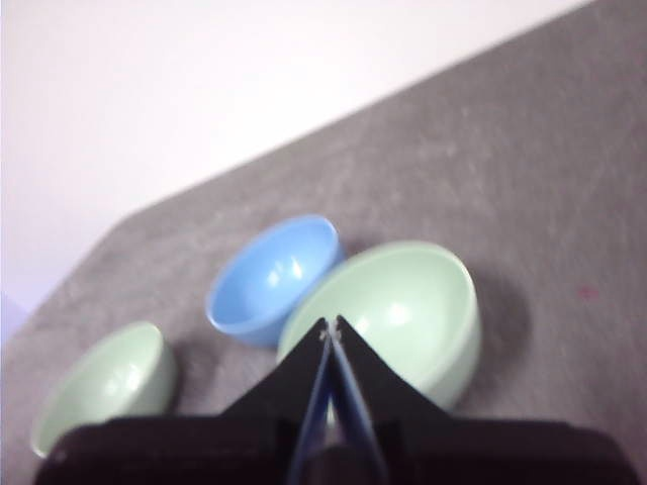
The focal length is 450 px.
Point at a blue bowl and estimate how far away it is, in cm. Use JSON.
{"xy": [261, 285], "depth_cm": 46.2}
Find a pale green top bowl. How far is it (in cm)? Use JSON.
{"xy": [405, 293], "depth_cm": 34.3}
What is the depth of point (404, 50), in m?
0.710
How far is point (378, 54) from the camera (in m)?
0.720
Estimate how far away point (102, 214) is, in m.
1.043
